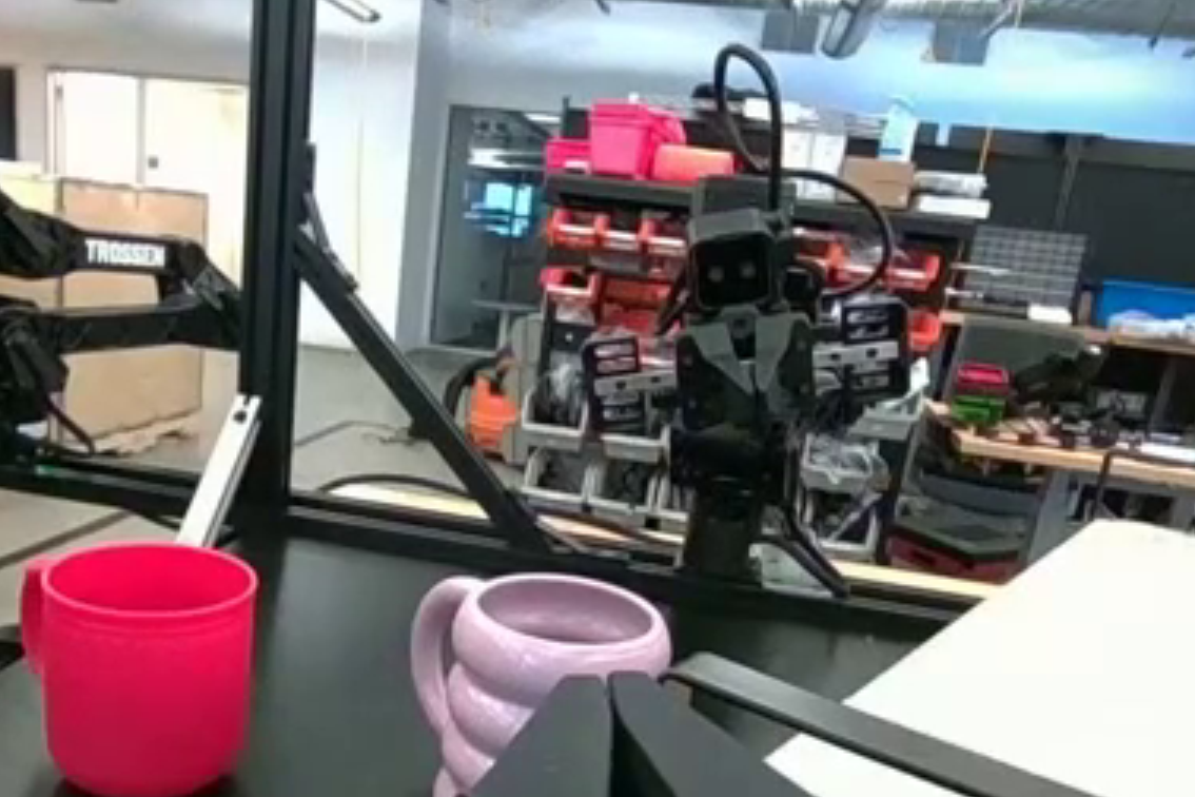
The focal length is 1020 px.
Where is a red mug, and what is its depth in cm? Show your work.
Position in the image: (147, 662)
Edges: (39, 673), (251, 673)
Size in pixels = 251 - 39 = 212 px
True size ~ 8.4 cm
Depth = focal length * true size / size in pixels = 1020 * 8.4 / 212 = 40.4 cm
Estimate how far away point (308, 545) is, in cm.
77.1
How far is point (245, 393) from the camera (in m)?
0.76
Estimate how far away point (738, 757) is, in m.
0.08
